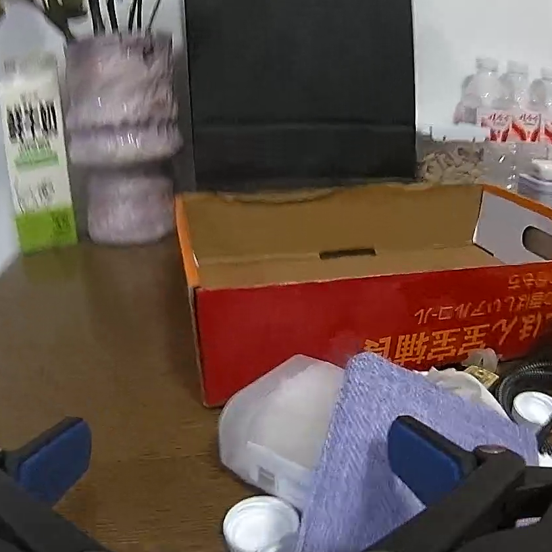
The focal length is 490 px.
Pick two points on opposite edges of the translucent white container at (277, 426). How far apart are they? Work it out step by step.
True span ≈ 6.3 cm
Edges: (252, 486), (298, 355)
Apparent span = √((298 − 252)² + (486 − 355)²) = 139 px
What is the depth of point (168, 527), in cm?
19.1
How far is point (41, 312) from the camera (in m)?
0.39
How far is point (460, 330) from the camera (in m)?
0.27
